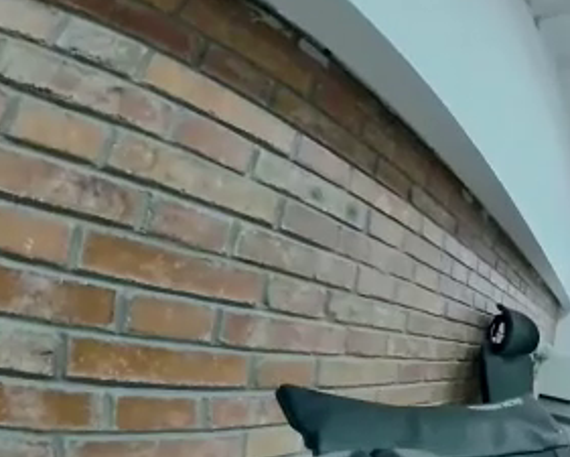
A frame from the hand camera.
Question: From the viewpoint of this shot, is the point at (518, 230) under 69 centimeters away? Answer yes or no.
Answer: no

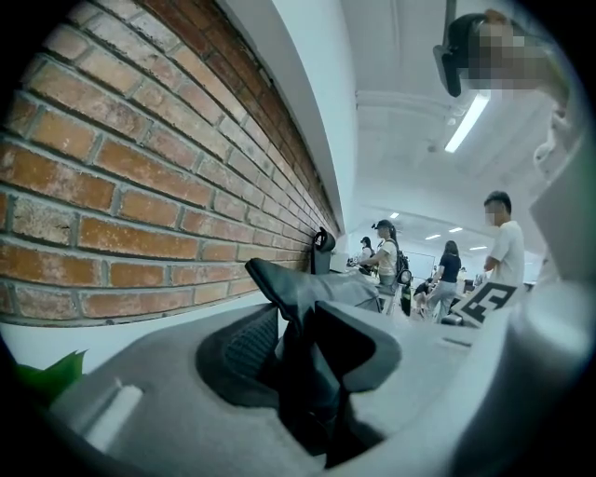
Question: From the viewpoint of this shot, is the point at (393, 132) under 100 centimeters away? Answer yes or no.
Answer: no

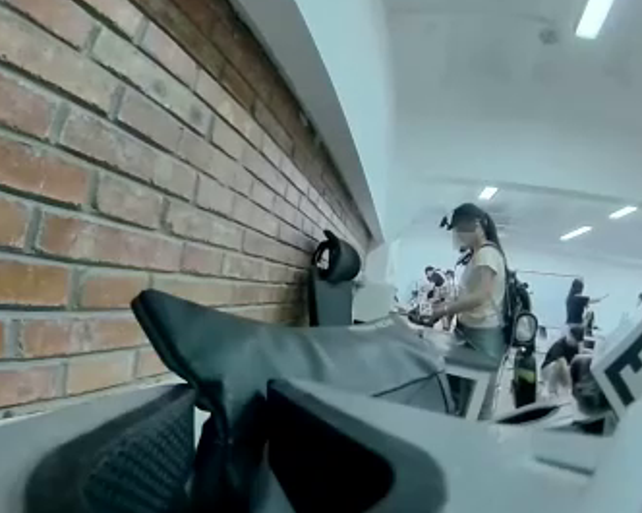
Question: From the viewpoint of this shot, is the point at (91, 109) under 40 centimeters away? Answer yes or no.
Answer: yes

